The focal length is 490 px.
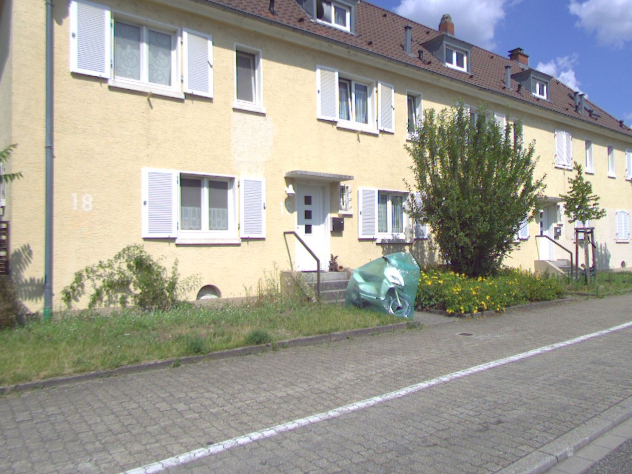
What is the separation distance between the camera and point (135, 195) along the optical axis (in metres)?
9.70

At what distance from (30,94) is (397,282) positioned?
7.29m

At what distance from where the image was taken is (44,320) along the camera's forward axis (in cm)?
760

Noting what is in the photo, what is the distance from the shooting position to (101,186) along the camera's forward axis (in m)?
9.32

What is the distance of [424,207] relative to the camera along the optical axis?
38.8ft

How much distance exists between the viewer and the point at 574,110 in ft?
69.6

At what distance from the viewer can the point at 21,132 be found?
8603 mm

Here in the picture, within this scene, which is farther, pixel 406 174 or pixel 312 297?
pixel 406 174

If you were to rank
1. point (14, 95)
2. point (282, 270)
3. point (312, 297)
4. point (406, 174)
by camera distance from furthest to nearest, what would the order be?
1. point (406, 174)
2. point (282, 270)
3. point (312, 297)
4. point (14, 95)

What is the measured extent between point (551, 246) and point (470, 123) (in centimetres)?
909

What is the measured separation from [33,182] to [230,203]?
3.85m

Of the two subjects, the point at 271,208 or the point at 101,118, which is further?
the point at 271,208

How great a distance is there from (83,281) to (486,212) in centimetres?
841

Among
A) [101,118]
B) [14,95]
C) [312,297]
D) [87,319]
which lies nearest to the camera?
[87,319]

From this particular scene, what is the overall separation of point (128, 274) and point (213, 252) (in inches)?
70.3

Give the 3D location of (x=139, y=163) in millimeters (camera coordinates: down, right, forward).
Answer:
(-1383, -3466, 9763)

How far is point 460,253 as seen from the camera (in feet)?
37.5

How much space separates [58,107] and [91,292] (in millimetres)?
3255

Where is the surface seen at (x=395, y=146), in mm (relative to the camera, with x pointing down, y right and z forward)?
(-2470, 2285, 13990)

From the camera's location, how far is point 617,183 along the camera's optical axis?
2257 centimetres

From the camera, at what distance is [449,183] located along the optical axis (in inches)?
444

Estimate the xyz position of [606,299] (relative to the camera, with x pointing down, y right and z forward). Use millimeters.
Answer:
(1462, 7094, 11947)

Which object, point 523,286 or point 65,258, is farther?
point 523,286
